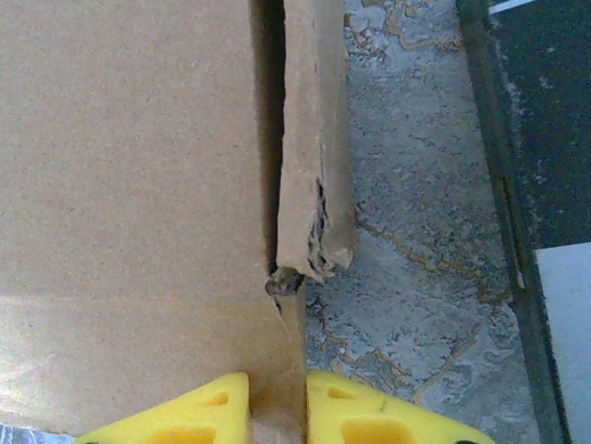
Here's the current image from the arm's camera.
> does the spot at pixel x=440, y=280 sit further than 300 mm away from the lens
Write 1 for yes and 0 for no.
0
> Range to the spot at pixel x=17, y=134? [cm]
roughly 9.7 cm
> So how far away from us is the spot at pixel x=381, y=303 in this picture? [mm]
roughly 125 mm
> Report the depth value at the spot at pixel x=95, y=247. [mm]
roughly 95 mm
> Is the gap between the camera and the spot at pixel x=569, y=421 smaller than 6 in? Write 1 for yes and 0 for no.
1
